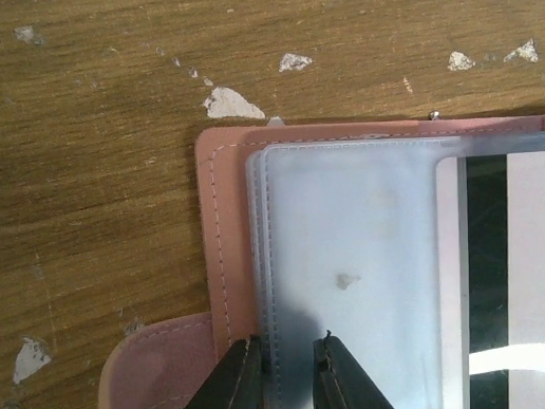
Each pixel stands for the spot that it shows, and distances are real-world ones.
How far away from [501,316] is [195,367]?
8.1 cm

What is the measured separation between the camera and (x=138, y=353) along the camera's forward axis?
0.09 meters

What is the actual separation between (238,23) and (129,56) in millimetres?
26

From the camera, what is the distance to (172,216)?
0.310 ft

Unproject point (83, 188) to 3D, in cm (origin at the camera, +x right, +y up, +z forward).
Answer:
(-4.0, 0.3, 8.9)

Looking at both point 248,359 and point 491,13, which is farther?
point 491,13

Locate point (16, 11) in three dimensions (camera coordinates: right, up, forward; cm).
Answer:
(-5.1, 3.8, 8.4)

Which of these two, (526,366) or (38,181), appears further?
(526,366)

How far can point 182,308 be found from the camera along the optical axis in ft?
0.32

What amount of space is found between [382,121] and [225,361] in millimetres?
71

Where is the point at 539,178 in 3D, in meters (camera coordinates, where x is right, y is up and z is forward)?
(0.074, 0.007, 0.112)

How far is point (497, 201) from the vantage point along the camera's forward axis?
4.20 inches

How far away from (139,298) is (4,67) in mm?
55

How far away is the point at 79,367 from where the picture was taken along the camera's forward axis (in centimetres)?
9.0

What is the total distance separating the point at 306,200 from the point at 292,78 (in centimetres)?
3.0

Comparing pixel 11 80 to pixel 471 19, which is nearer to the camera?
pixel 11 80

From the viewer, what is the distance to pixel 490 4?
0.12 meters

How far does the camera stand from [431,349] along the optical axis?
0.349ft

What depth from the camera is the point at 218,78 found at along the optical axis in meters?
0.10

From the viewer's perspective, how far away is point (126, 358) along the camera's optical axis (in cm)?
9.2

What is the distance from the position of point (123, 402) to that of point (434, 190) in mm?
90
